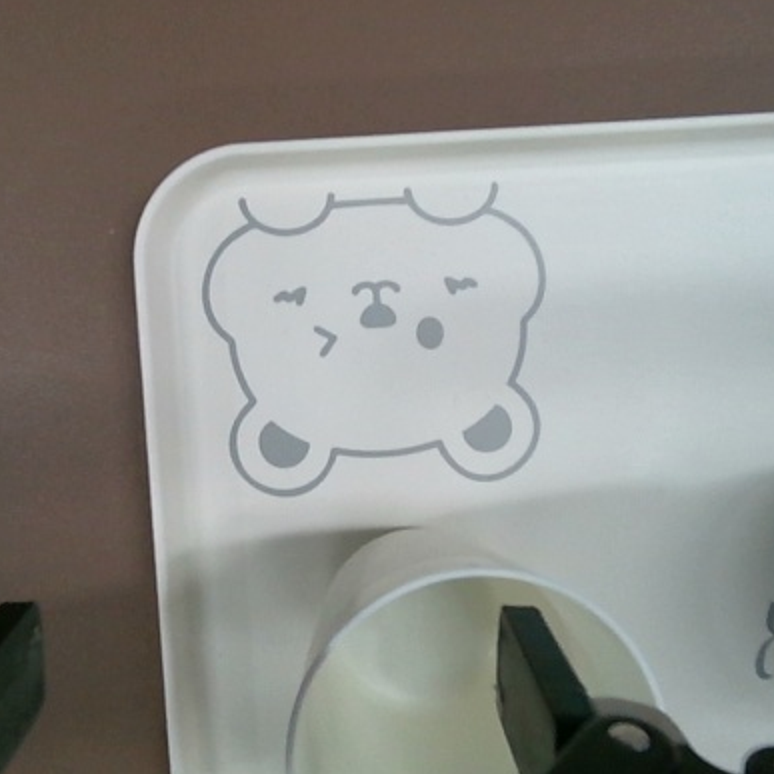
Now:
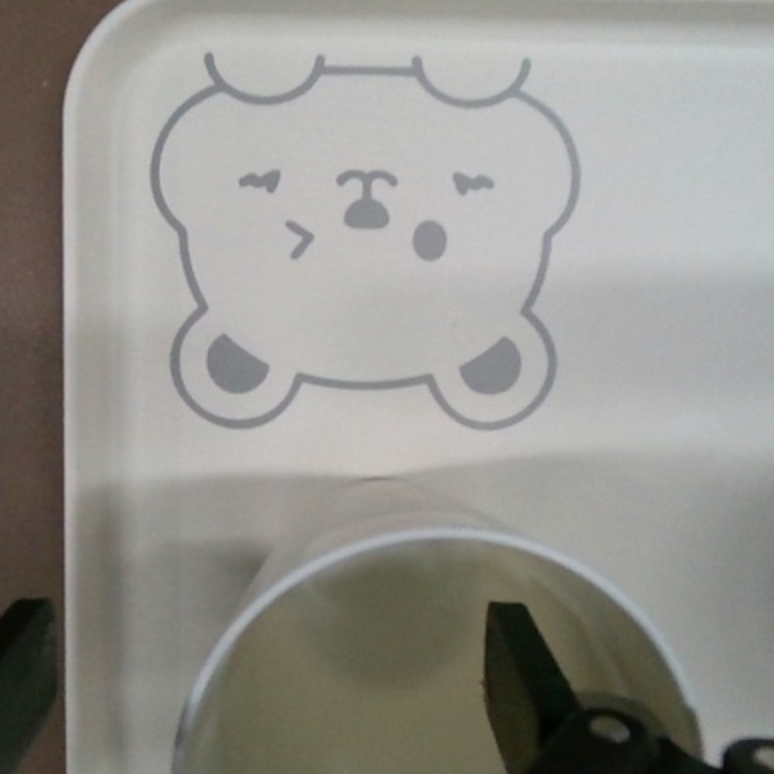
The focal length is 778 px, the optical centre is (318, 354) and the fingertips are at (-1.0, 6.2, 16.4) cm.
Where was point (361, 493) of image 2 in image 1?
[392, 542]
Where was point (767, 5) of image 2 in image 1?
[679, 130]
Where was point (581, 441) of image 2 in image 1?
[565, 483]
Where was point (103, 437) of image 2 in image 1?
[181, 513]
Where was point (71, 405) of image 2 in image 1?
[156, 490]
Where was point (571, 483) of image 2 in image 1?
[560, 518]
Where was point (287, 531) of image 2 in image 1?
[334, 577]
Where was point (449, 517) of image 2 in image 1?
[467, 560]
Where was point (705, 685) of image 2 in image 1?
[684, 680]
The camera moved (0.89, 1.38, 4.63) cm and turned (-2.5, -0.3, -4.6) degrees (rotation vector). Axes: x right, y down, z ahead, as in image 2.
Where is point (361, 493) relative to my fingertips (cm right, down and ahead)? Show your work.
Same point in image 1: (392, 542)
Lens distortion: small
Corrected for the turn = (392, 542) rotated by (2.5, 0.3, 4.6) degrees = (382, 512)
Parallax in x = 382 - 361 = 21 px
Pixels from centre = 382 - 318 = 64 px
Depth = (focal length × move right - pixels from centre × move ahead) / parallax = (778 × 0.89 - 64 × 4.63) / 21 = (692.42 - 296.32) / 21 = 396.1 / 21 = 18.9 cm
Right of the camera = (x - centre x) × depth / focal length = (361 - 318) × 18.9 / 778 = 1.0 cm
Down from the camera = (y - centre y) × depth / focal length = (493 - 354) × 18.9 / 778 = 3.4 cm
Offset = (right, down, depth) - fingertips = (1.0, 3.4, 18.9) - (-1.0, 6.2, 16.4) = (2.0, -2.8, 2.5) cm
Between the fingers? no
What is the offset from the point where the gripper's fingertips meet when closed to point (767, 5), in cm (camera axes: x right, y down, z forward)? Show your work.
Same point in image 1: (679, 130)
Lens distortion: small
Corrected for the turn = (679, 130) rotated by (2.5, 0.3, 4.6) degrees = (707, 123)
Parallax in y = 123 - 5 = 118 px
Pixels from centre = 123 - 354 = -231 px
Depth = (focal length × move down - pixels from centre × move ahead) / parallax = (778 × 1.38 - (-231) × 4.63) / 118 = (1073.64 - (-1069.53)) / 118 = 2143.17 / 118 = 18.2 cm
Right of the camera ≈ 10.7 cm
Down from the camera ≈ -8.2 cm
Offset = (right, down, depth) - fingertips = (10.7, -8.2, 18.2) - (-1.0, 6.2, 16.4) = (11.7, -14.4, 1.8) cm
Between the fingers? no
